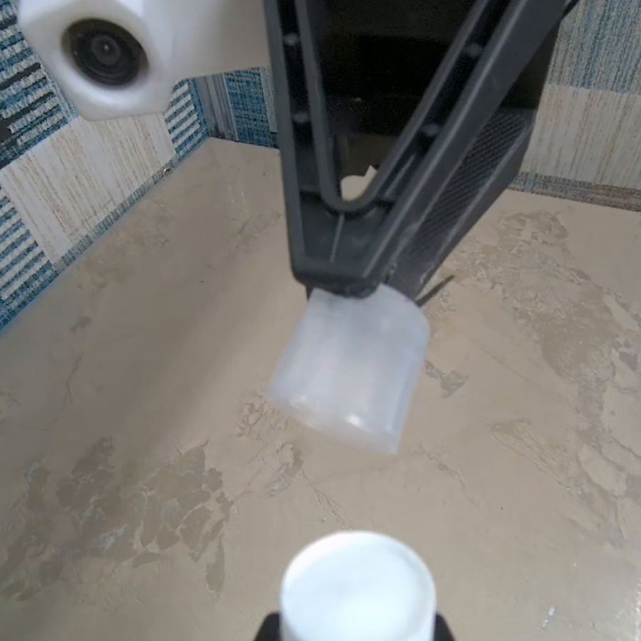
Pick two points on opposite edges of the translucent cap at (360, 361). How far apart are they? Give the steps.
Physical size ≈ 2.4 cm
Opposite edges: (291, 340), (417, 380)
Size in pixels = √((417 − 291)² + (380 − 340)²) = 132 px
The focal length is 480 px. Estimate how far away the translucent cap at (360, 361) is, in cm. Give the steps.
Distance = focal length × physical size / size in pixels = 480 × 2.4 / 132 = 8.7 cm
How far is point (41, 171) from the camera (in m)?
0.549
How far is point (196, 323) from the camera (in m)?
0.504
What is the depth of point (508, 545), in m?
0.354
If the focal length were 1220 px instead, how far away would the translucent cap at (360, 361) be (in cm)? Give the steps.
Distance = focal length × physical size / size in pixels = 1220 × 2.4 / 132 = 22.2 cm
